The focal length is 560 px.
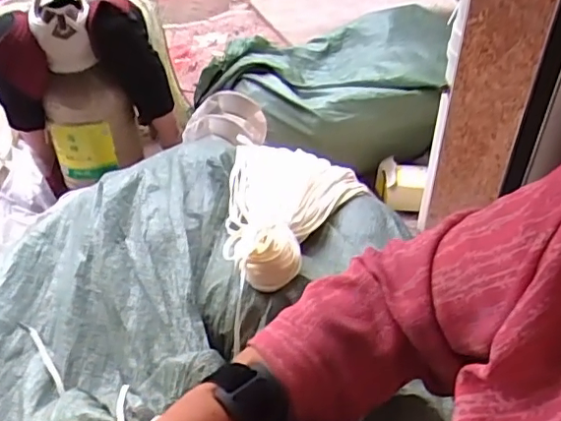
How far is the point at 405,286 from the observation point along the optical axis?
36.4 cm

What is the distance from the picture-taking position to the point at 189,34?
8.705ft

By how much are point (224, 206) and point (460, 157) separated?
15.35 inches

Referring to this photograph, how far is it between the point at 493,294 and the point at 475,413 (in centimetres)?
6.5

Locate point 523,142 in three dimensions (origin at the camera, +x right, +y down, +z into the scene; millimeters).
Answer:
(278, -78, 647)

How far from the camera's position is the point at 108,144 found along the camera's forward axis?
1351 millimetres

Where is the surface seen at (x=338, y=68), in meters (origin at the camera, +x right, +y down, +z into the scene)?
(0.171, -0.422, 1.676)

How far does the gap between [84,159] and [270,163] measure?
0.61 metres

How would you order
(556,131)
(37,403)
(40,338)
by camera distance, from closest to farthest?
(556,131), (37,403), (40,338)

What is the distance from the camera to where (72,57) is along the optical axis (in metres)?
1.24

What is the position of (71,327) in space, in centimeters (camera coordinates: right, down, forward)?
(-34.1, 19.0, 92.1)

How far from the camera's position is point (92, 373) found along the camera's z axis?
0.90m

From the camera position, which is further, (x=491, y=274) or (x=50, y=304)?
(x=50, y=304)

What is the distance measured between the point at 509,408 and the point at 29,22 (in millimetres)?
1201

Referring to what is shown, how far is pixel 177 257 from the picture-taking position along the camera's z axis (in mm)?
812

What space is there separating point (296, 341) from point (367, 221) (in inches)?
21.18

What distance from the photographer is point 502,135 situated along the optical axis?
790 mm

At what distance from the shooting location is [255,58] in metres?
1.46

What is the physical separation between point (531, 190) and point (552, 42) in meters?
0.35

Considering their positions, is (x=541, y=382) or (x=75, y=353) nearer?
(x=541, y=382)

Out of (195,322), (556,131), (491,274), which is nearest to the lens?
(491,274)

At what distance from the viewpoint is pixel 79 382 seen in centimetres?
89.5

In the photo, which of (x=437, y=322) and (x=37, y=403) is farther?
(x=37, y=403)
